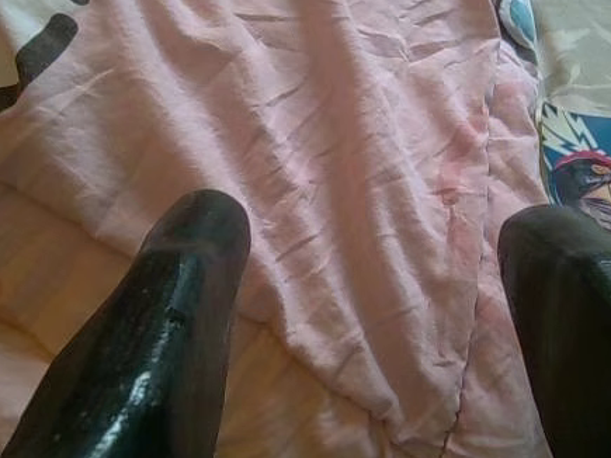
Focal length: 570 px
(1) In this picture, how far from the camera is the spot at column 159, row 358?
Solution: It's about 2.4 in away.
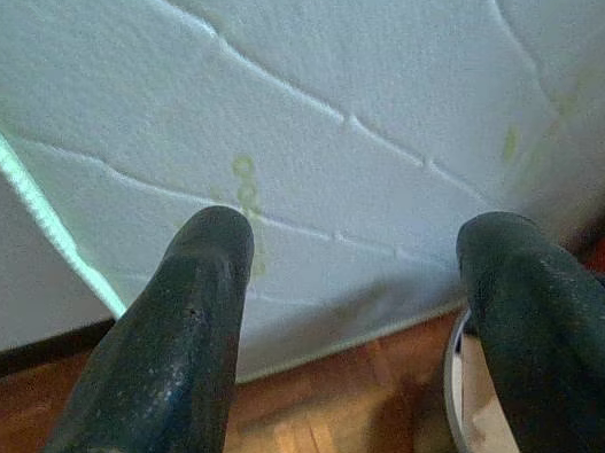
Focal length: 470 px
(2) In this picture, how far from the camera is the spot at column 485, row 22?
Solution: It's about 10.6 in away.
